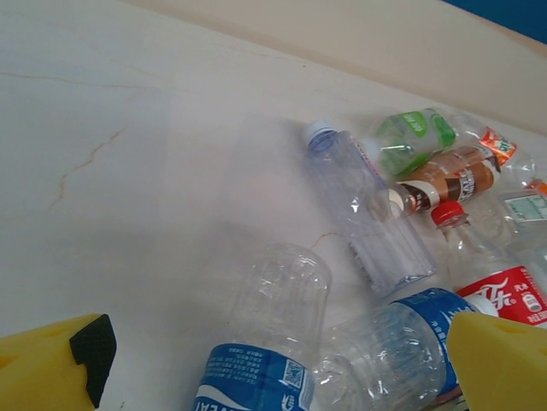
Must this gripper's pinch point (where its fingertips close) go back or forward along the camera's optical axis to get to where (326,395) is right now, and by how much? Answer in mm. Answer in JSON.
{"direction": "forward", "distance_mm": 125}

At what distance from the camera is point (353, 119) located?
43.6cm

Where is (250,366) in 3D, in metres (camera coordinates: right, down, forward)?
(-0.012, 0.083, 0.173)

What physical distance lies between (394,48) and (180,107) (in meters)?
0.32

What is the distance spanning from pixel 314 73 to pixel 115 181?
0.32 metres

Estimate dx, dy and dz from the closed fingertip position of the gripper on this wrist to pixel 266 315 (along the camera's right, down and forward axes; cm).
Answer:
(-0.7, 4.6, 15.4)

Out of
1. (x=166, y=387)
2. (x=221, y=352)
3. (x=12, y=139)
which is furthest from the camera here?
(x=12, y=139)

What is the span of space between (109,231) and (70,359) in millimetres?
190

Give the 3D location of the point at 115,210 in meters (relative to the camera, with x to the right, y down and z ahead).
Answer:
(-0.123, 0.004, 0.260)

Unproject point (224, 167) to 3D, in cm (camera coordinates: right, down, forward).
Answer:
(-4.7, -3.6, 32.0)

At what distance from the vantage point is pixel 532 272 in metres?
0.31

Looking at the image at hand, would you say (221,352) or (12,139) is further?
(12,139)

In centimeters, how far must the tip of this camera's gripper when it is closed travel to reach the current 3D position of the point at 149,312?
16.4

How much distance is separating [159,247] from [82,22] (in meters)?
0.29

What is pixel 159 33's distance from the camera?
403 millimetres

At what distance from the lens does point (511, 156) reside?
0.41 metres

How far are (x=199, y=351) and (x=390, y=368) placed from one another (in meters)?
0.12

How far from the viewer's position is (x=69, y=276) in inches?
8.80

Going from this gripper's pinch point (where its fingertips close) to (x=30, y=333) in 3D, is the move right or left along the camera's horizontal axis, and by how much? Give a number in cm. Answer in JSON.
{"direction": "left", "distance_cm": 5.9}

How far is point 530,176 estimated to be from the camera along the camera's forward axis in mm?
415

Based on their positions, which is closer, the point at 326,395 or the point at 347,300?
the point at 326,395

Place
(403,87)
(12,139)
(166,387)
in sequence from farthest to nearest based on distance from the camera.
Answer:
(403,87)
(12,139)
(166,387)

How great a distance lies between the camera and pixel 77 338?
0.257 feet

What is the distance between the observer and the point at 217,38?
0.44 metres

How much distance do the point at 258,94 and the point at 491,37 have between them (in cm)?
34.7

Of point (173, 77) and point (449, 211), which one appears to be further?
point (173, 77)

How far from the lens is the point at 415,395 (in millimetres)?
212
